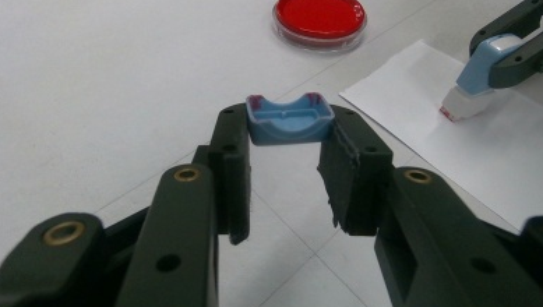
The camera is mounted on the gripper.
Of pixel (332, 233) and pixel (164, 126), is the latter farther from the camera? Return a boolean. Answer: true
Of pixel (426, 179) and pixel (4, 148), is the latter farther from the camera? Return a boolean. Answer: true
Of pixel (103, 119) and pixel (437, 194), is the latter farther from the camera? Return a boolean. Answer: false
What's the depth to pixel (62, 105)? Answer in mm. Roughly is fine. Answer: 204
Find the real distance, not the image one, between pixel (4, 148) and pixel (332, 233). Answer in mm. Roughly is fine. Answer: 202
